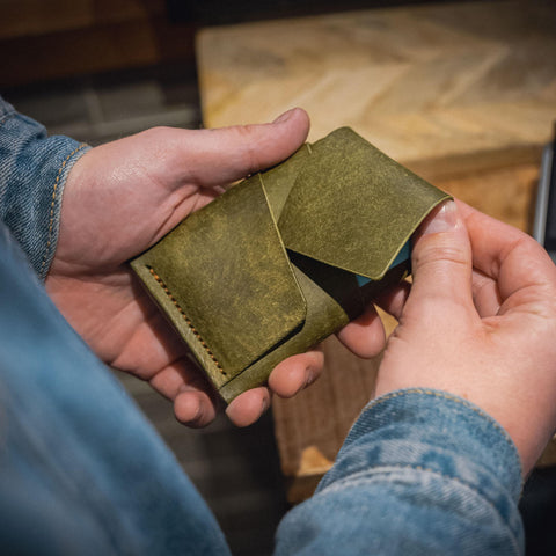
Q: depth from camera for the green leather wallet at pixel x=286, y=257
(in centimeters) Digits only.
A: 27.3
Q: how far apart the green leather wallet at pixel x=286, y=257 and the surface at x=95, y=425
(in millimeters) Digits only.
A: 114
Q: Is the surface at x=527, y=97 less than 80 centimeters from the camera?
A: yes
